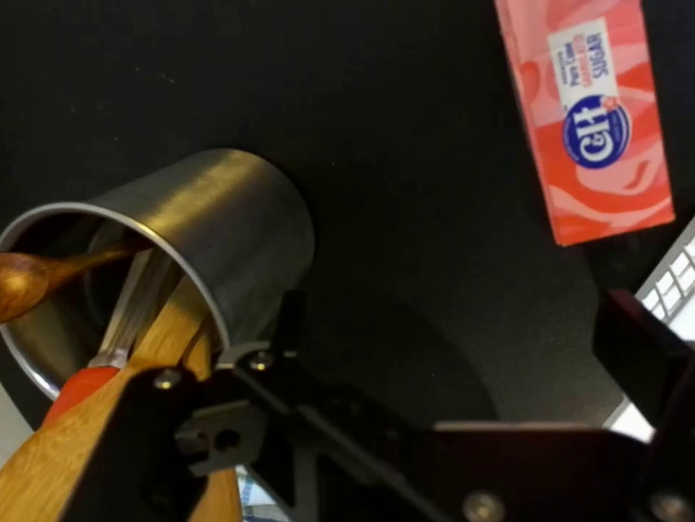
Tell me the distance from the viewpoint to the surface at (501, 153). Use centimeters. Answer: 35
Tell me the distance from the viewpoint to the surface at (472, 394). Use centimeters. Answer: 43
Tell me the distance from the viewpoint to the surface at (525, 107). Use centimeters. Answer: 18
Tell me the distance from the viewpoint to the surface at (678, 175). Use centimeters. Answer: 32
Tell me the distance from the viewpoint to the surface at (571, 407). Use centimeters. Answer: 41
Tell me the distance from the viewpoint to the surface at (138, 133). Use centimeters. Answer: 41
